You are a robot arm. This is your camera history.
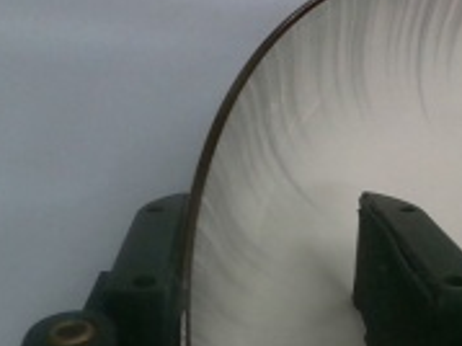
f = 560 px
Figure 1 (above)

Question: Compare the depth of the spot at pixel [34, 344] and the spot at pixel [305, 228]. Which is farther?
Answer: the spot at pixel [305, 228]

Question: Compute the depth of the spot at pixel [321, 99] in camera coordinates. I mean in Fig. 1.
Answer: 12.0 centimeters

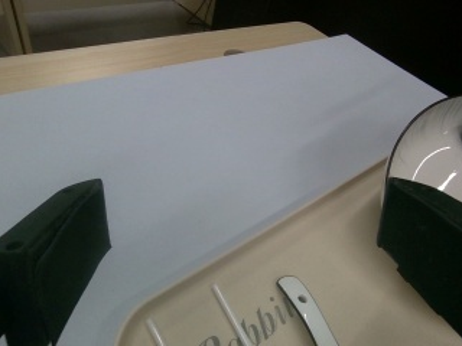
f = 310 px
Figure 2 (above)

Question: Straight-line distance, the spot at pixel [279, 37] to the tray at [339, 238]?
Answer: 42.6 centimeters

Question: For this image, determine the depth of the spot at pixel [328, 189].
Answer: 28.6 centimeters

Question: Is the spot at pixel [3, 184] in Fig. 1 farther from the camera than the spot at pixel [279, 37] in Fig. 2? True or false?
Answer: false

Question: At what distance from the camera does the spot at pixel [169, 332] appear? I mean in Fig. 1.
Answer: 7.0 centimeters

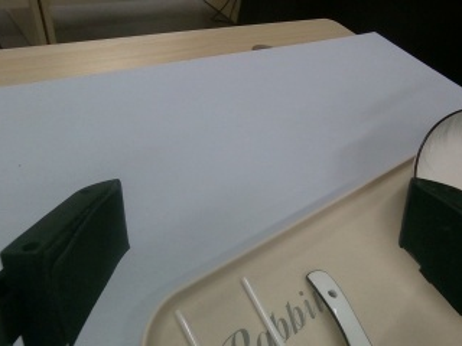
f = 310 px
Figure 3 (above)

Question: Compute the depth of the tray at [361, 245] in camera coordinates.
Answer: 24.3 centimeters

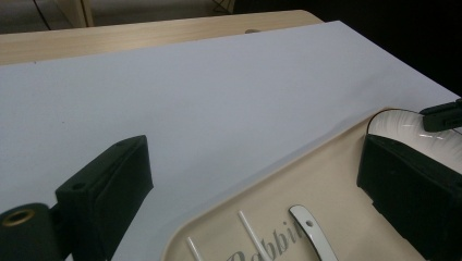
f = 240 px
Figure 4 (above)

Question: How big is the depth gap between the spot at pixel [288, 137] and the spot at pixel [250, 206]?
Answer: 7.0 centimeters

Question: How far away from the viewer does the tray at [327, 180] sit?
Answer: 24.1 centimeters

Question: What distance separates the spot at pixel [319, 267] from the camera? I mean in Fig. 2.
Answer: 23.8 centimeters

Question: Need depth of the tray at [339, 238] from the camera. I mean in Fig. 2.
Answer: 26.2 centimeters

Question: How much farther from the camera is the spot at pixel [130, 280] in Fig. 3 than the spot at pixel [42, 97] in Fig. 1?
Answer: 6.7 centimeters

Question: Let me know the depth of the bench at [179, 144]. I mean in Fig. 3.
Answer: 27.8 centimeters

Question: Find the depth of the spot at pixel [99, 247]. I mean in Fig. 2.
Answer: 8.1 centimeters

